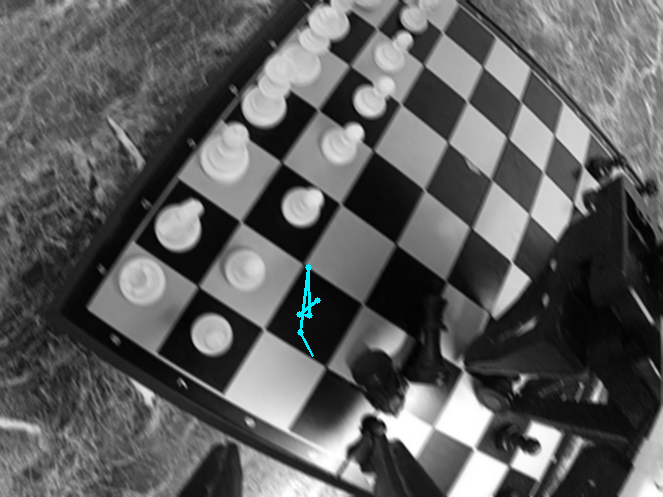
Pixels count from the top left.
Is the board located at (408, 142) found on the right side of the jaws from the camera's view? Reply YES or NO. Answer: YES
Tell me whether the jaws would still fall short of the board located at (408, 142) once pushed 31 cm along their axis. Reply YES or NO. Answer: NO
